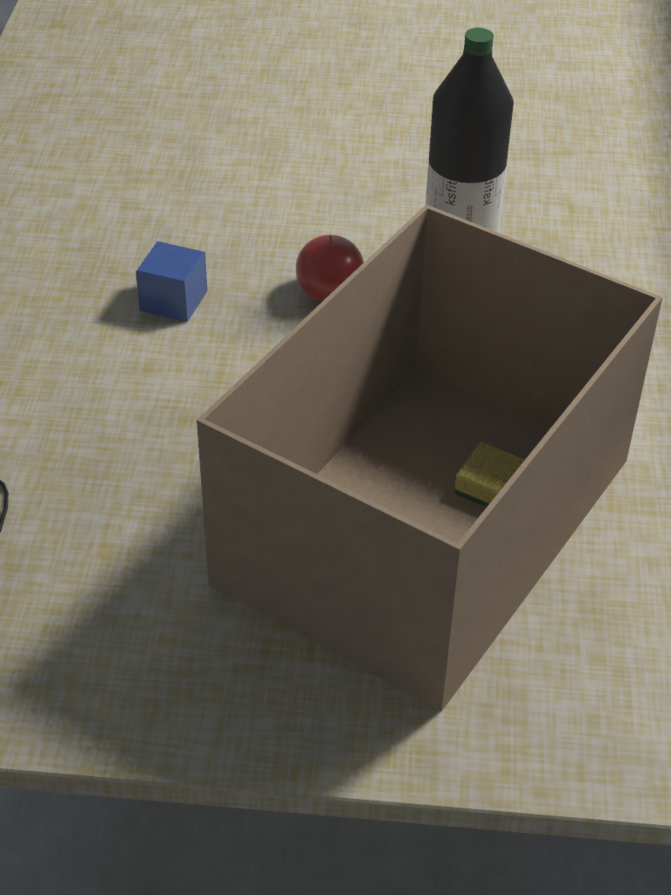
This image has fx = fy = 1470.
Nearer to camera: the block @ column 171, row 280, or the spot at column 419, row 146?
The block @ column 171, row 280
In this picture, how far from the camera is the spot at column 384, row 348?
1.53 metres
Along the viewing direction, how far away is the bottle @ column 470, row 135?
1.58 metres
